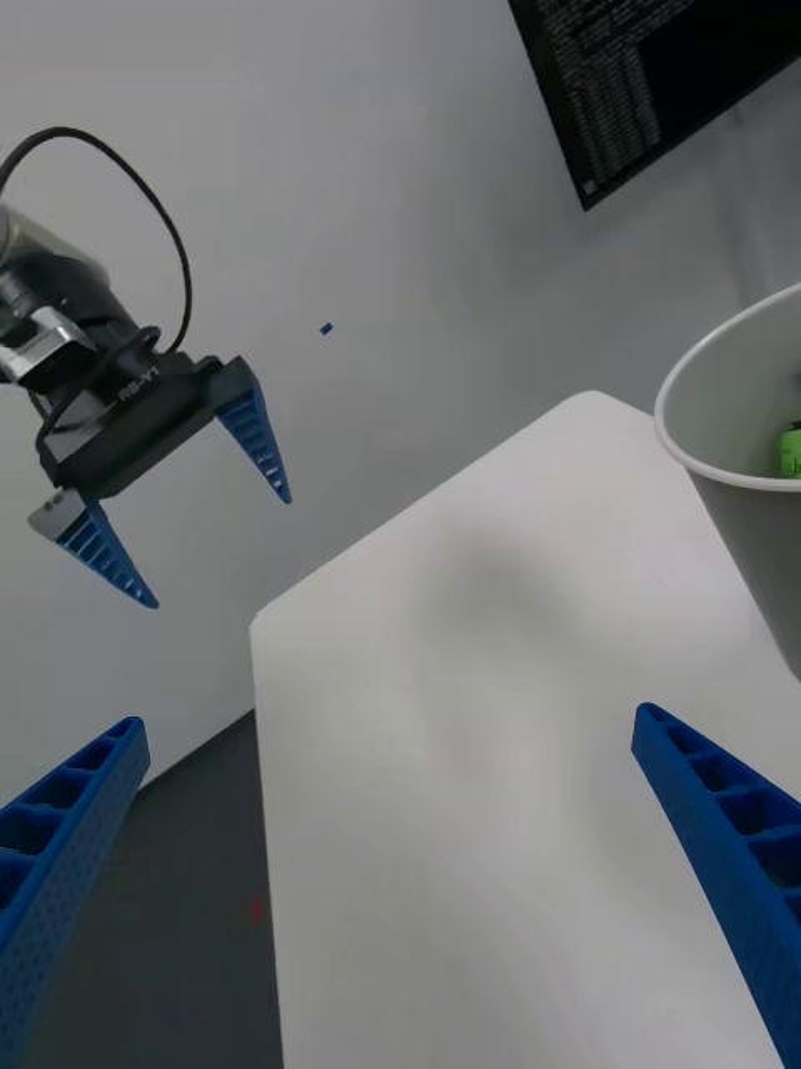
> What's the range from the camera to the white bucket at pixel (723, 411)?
44.2 cm
